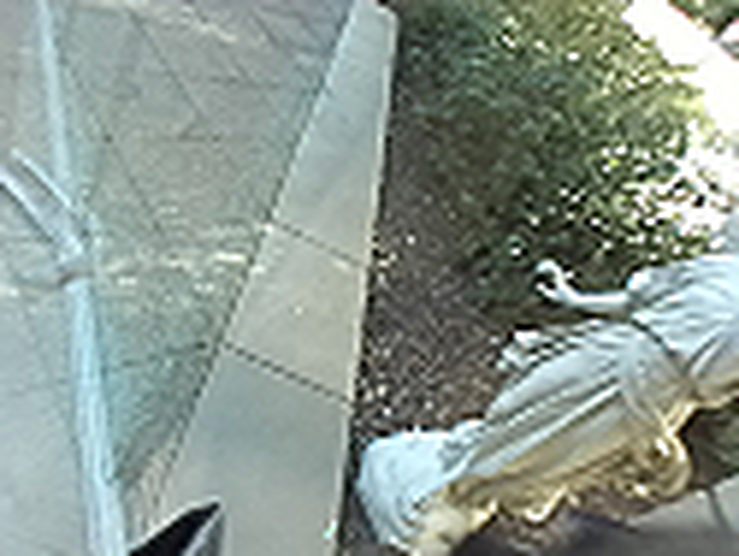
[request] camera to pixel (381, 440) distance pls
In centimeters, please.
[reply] about 139 cm
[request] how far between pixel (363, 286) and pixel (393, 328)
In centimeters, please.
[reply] about 17 cm
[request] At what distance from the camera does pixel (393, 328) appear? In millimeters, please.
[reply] about 1746 mm
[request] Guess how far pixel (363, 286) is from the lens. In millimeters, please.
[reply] about 1761 mm
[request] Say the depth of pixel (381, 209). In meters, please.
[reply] about 2.13 m
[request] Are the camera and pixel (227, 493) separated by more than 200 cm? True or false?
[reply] false
